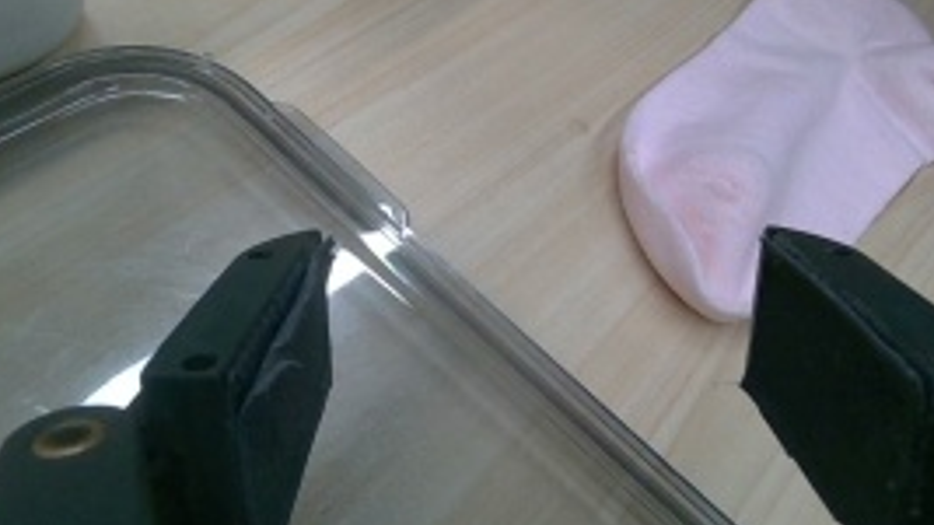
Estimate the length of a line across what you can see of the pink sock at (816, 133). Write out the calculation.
True size ≈ 7.6 cm
Endpoints: (731, 28), (881, 213)
Size in pixels = √((881 - 731)² + (213 - 28)²) = 238 px
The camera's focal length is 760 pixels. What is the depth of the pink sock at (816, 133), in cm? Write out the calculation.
Distance = focal length × true size / size in pixels = 760 × 7.6 / 238 = 24.3 cm
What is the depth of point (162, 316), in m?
0.147
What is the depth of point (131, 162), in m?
0.162
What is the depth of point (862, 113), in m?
0.253
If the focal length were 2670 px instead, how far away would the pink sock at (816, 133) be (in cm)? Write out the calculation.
Distance = focal length × true size / size in pixels = 2670 × 7.6 / 238 = 85.3 cm
